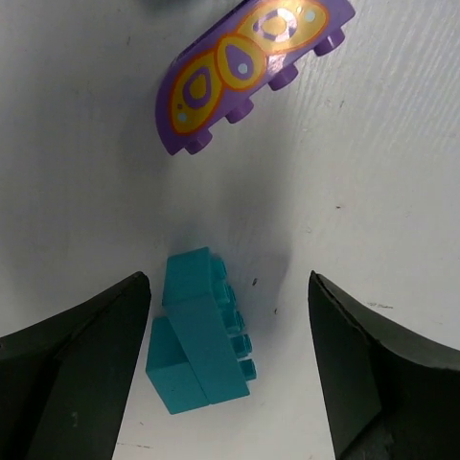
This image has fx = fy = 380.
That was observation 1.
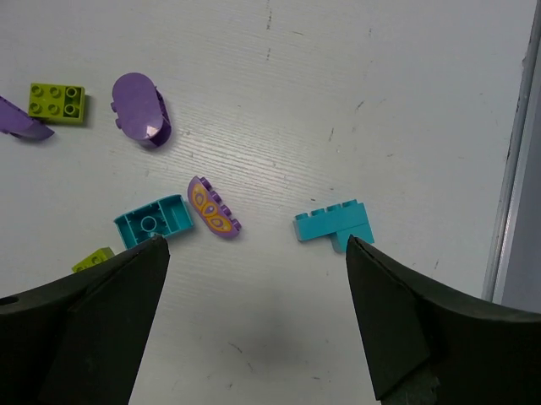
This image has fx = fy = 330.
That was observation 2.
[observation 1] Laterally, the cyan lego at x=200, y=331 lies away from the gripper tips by 11 millimetres to the left.
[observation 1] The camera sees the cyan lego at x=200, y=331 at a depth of 150 millimetres.
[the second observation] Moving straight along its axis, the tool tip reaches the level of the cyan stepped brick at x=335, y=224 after 96 millimetres.
